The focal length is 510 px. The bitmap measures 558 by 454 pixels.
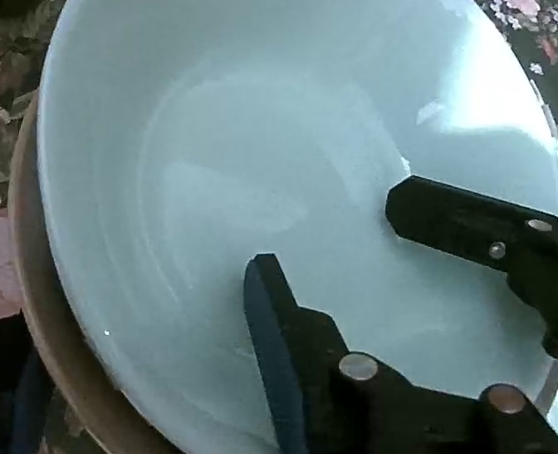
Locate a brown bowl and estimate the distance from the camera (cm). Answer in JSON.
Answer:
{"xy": [43, 345], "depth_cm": 8.0}

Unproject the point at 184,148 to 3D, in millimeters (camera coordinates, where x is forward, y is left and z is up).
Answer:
(129, 24, 20)

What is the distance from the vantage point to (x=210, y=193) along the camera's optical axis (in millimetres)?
131

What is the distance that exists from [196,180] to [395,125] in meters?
0.070

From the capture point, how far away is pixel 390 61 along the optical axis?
5.96 inches

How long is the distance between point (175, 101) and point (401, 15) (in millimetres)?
75

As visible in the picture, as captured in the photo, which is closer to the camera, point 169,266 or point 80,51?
point 80,51

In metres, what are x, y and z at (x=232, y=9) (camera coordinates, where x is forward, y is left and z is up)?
(0.126, 0.011, 0.057)

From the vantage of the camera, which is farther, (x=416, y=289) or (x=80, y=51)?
(x=416, y=289)

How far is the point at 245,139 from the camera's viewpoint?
0.455ft

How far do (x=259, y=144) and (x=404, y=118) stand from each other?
5.2cm

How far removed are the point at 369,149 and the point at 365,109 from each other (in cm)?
1.3

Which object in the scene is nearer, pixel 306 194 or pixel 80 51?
pixel 80 51

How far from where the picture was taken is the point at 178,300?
11.8 cm

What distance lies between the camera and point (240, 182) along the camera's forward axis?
0.136 meters

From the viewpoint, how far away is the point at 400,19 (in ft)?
0.473

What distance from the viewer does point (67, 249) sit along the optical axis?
7.1 cm

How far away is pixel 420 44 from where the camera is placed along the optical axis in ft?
0.486
